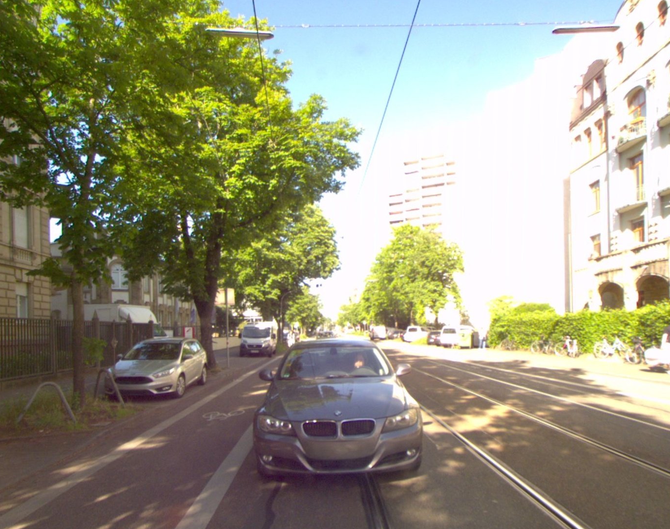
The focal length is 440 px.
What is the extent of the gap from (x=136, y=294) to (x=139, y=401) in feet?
86.5

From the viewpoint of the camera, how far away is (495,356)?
76.0ft

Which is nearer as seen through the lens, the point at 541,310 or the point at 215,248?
the point at 215,248

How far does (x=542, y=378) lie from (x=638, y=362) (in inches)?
196

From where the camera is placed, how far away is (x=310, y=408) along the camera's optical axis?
4.44m

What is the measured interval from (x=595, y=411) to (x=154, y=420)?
876cm

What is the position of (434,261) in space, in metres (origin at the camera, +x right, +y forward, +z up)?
(9.75, 43.90, 0.11)

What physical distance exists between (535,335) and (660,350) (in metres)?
11.2

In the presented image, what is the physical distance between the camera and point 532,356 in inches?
862

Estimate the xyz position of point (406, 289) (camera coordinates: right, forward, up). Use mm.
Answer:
(7664, 47523, -2847)

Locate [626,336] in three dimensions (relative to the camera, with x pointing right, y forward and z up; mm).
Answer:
(12771, 19132, -3194)

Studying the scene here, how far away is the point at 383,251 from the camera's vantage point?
195 feet

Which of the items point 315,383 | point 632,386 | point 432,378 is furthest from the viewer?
point 432,378

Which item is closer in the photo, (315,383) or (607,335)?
(315,383)

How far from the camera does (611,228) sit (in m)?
27.5

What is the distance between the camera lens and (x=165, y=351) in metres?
13.9

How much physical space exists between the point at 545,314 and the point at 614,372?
40.1ft

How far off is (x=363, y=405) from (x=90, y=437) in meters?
5.10

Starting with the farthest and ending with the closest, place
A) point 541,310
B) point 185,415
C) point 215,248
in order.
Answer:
point 541,310
point 215,248
point 185,415

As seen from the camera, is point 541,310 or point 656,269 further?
point 541,310

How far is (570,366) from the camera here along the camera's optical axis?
1695cm

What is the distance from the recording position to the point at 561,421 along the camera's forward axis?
7.43 m

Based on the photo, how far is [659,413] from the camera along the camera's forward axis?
7.86 m
